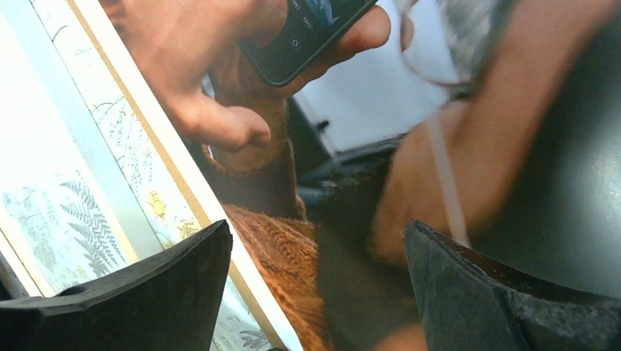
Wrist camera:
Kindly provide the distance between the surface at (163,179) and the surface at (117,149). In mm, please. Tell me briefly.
I get 48 millimeters.
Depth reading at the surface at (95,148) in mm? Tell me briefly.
The surface at (95,148) sits about 268 millimeters away.
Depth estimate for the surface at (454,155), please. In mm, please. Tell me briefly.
It's roughly 129 millimeters from the lens.
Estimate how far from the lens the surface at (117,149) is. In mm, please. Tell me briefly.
Its depth is about 254 millimeters.
